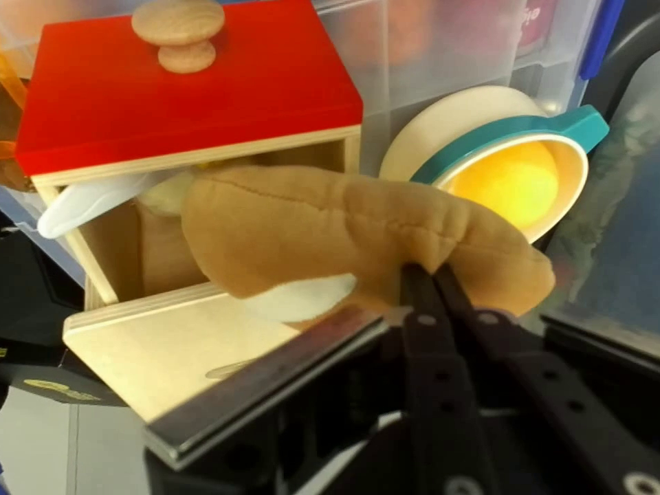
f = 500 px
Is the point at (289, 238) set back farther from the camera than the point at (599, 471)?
Yes.
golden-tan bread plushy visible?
Yes.
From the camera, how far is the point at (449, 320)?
12.3 cm.
